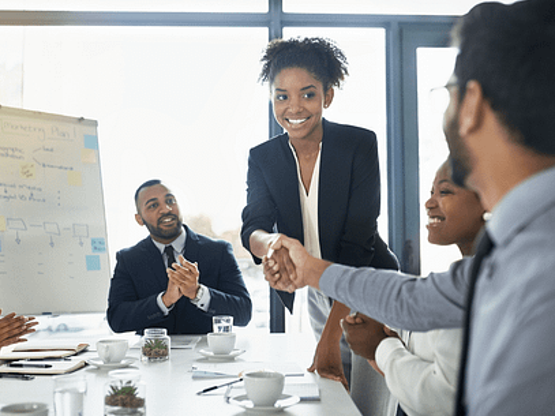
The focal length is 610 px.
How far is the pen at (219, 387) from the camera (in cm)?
150.8
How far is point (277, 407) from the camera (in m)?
1.310
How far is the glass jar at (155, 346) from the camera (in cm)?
185.5
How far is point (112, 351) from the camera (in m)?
1.816
